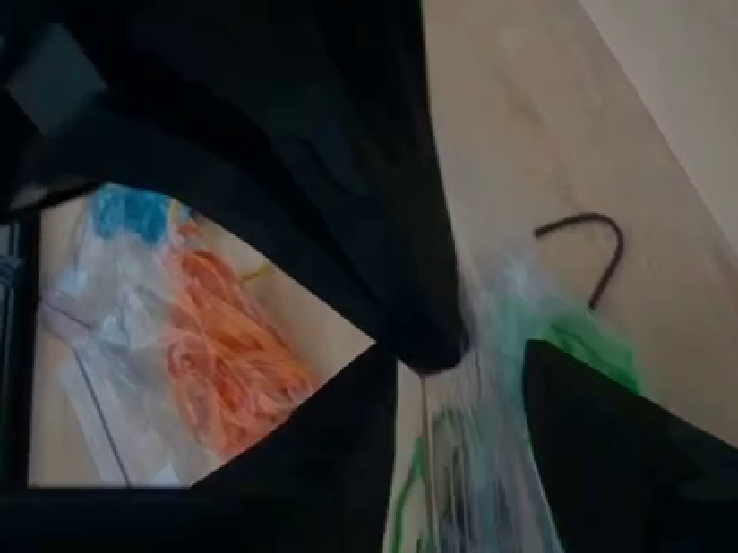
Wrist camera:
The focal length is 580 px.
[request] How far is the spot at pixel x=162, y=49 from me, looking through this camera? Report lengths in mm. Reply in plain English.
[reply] Estimated at 83 millimeters.
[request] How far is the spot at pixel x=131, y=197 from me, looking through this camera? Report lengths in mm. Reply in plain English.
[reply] Estimated at 408 millimeters.
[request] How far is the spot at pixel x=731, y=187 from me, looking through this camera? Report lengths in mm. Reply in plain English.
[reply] Estimated at 213 millimeters.
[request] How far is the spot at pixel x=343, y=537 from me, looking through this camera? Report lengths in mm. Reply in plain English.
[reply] Estimated at 65 millimeters.
